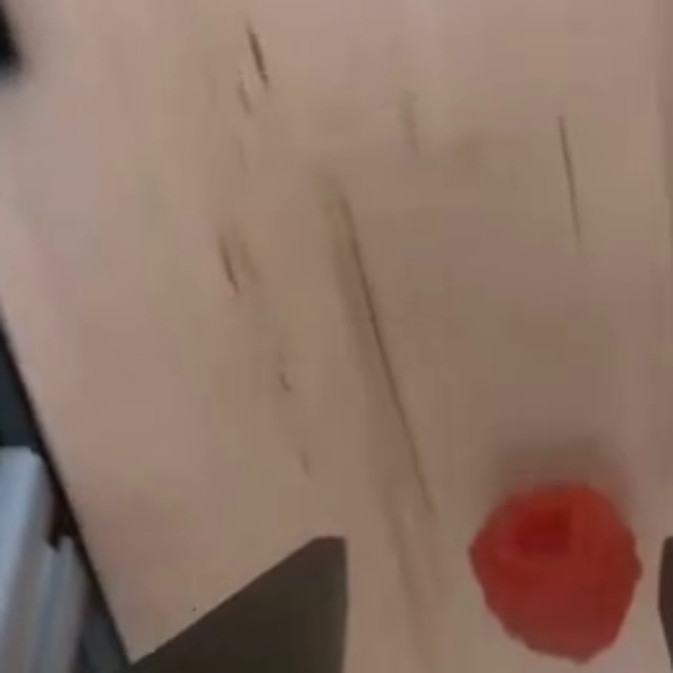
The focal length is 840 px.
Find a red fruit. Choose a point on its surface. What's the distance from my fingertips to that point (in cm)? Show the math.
Where the fingertips would meet: pixel (517, 564), depth ≈ 10.9 cm
Red fruit: pixel (555, 553), depth ≈ 11.7 cm
Ahead = object depth - fingertip depth = 11.7 - 10.9 = 0.8 cm
Right of the fingertips ≈ 0.6 cm
Down from the fingertips ≈ 0.0 cm
Distance = √(ahead² + right² + down²) = √(0.8² + 0.6² + 0.0²) = 1.0 cm
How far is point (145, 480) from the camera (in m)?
0.146
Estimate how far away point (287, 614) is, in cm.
8.1
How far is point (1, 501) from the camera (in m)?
0.141
